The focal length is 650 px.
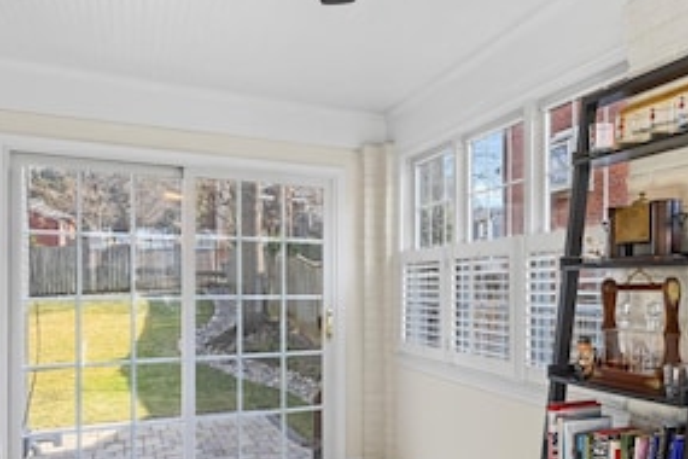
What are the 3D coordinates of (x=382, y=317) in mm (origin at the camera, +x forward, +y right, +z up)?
(4455, 294, -612)

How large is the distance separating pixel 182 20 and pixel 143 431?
235 cm

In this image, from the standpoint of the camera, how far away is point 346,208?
451 centimetres

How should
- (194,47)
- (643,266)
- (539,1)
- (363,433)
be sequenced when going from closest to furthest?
(643,266) → (539,1) → (194,47) → (363,433)

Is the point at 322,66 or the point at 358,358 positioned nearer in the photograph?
the point at 322,66

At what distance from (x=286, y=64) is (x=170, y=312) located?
1.64 meters

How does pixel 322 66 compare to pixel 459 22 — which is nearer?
pixel 459 22

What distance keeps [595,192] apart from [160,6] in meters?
2.02

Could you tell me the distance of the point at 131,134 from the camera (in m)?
4.21

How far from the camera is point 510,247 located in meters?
2.98

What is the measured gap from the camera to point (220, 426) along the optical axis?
13.8 feet

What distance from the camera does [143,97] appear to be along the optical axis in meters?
4.25

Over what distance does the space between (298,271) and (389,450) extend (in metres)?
1.35

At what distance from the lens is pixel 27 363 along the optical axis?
4036 millimetres

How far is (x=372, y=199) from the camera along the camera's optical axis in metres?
4.45

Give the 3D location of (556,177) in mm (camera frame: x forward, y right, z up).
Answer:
(2773, 949, 233)

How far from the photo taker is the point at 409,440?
159 inches

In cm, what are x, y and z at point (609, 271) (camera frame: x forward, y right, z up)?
(223, 98, -15)

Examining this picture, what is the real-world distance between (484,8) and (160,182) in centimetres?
230

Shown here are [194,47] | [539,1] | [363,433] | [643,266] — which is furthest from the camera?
[363,433]

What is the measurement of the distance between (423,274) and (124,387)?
1873 mm

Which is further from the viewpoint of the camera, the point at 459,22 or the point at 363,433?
the point at 363,433

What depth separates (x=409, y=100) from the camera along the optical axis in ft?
13.9
